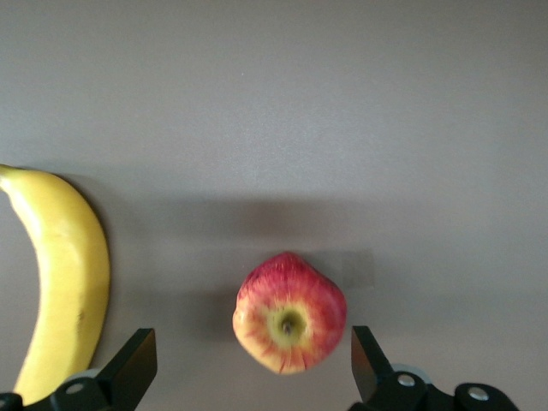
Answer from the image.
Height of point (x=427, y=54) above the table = 0.0 centimetres
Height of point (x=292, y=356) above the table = 5.6 centimetres
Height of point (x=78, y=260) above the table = 3.0 centimetres
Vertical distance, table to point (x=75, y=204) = 1.8 centimetres
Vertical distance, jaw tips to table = 8.4 centimetres
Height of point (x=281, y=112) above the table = 0.0 centimetres
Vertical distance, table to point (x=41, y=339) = 3.7 centimetres
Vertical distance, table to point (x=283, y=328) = 5.2 centimetres
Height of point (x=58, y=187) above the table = 1.7 centimetres
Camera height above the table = 24.2 centimetres
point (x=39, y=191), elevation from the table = 2.4 centimetres
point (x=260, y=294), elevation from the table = 5.1 centimetres
